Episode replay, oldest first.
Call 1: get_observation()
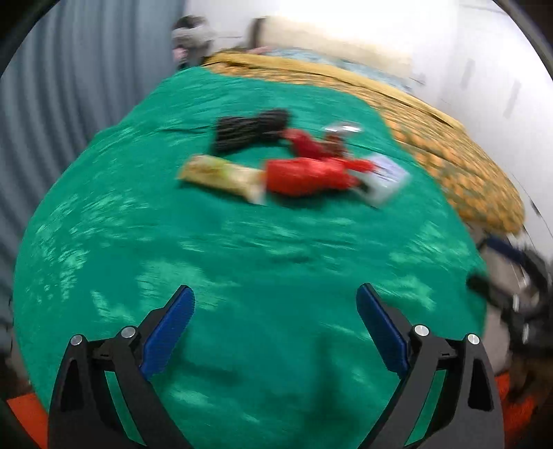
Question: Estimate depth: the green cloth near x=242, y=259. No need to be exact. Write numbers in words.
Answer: seventeen centimetres

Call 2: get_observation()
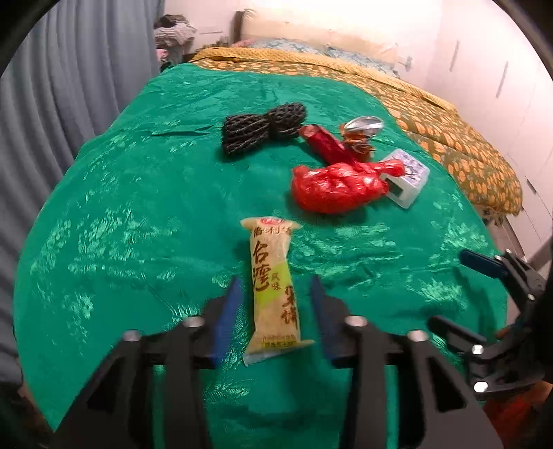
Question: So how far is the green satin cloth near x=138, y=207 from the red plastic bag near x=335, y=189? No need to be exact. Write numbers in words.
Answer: nineteen centimetres

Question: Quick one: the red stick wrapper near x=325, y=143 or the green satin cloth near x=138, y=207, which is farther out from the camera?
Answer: the red stick wrapper

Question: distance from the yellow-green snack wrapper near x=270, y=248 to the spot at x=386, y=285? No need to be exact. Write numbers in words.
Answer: ten centimetres

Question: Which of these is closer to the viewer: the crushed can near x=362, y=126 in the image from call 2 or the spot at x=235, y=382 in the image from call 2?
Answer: the spot at x=235, y=382 in the image from call 2

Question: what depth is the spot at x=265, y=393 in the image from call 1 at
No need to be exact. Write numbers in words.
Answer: ten centimetres

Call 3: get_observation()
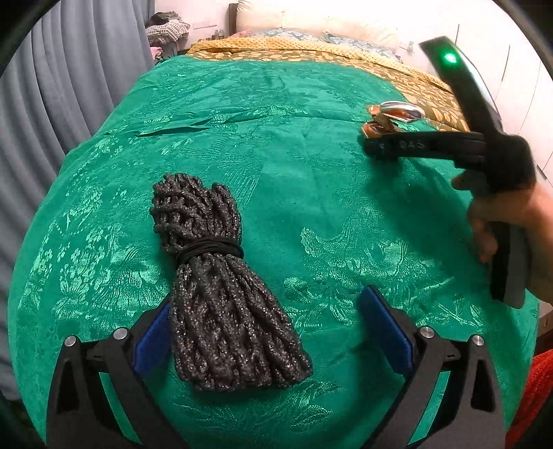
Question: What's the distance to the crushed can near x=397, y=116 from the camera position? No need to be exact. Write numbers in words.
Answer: fifteen centimetres

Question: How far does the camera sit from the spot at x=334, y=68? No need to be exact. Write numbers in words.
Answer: forty-six centimetres

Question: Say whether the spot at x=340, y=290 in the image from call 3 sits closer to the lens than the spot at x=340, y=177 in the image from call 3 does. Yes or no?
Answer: yes

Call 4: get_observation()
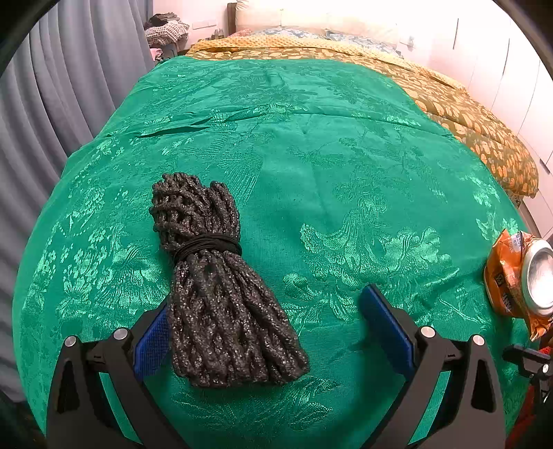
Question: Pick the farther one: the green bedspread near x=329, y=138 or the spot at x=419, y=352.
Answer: the green bedspread near x=329, y=138

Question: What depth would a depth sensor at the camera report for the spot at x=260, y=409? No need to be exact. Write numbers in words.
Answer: eight centimetres

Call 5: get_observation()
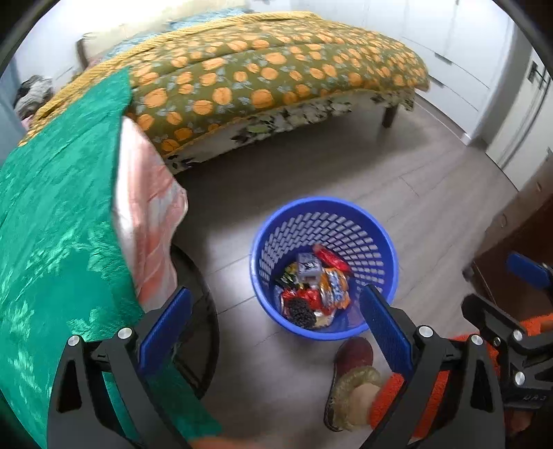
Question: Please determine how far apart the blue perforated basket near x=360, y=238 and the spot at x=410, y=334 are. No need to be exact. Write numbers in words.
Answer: thirty-seven centimetres

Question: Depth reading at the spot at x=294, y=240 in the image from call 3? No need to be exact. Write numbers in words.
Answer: thirteen centimetres

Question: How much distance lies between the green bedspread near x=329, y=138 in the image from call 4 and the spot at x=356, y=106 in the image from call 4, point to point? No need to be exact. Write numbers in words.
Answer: fourteen centimetres

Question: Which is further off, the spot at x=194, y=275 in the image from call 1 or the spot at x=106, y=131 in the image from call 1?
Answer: the spot at x=106, y=131 in the image from call 1

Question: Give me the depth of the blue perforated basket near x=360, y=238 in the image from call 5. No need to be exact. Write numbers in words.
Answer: forty-one centimetres

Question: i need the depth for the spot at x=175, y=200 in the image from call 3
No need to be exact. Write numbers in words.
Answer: eleven centimetres

